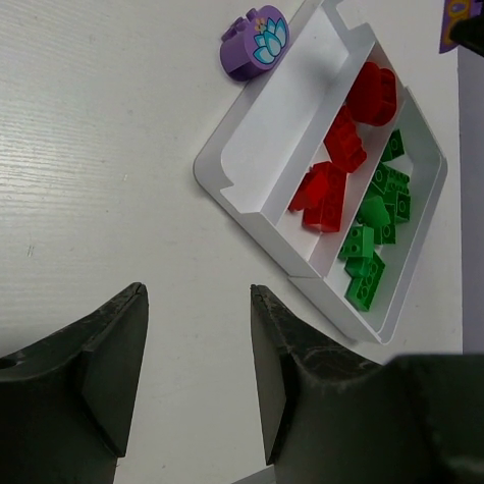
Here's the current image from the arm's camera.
<question>If x were measured leftward from the right edge, which of the red lego near (343, 143) and the image centre would have the higher x, the object or the centre?</question>
<answer>The centre.</answer>
<question>From the camera's view, is it false that the small purple lego near (257, 40) is to the right of the gripper?</question>
<answer>No.</answer>
<question>Which of the red lego near (343, 143) or the small purple lego near (257, 40) survives longer if the picture is cropped downward from its top?</question>
<answer>The red lego.</answer>
<question>Sweeping the small purple lego near (257, 40) farther from the red lego near (343, 143): fingers go on which side of the small purple lego near (257, 40), right or left, in the camera view?</question>
<answer>Right.</answer>
